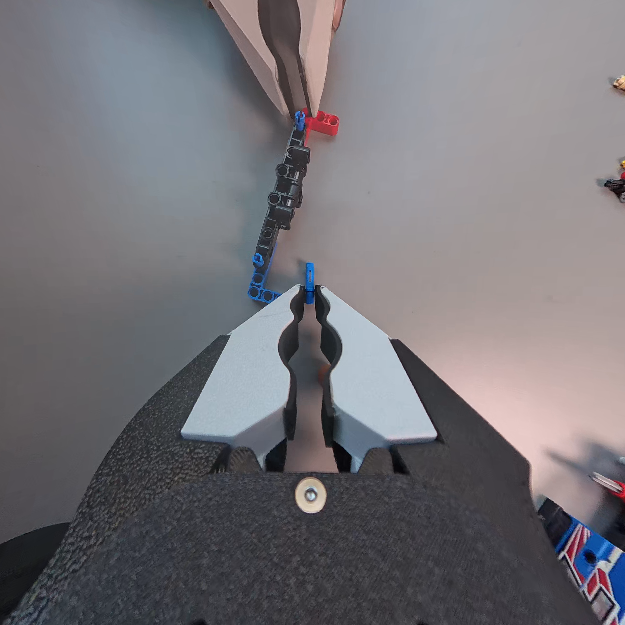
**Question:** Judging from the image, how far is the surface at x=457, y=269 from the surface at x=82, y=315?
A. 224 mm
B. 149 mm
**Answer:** A. 224 mm

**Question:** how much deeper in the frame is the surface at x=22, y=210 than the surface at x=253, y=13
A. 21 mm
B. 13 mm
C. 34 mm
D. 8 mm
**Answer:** C. 34 mm

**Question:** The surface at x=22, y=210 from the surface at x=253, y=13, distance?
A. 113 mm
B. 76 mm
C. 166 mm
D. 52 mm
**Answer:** C. 166 mm

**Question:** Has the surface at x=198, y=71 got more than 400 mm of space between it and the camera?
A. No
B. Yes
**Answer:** A. No

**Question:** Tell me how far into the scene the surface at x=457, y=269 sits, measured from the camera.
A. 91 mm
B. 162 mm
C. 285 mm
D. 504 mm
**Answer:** B. 162 mm

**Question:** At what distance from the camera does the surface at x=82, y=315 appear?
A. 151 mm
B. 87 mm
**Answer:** A. 151 mm

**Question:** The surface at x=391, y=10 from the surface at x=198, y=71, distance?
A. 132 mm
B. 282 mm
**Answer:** A. 132 mm

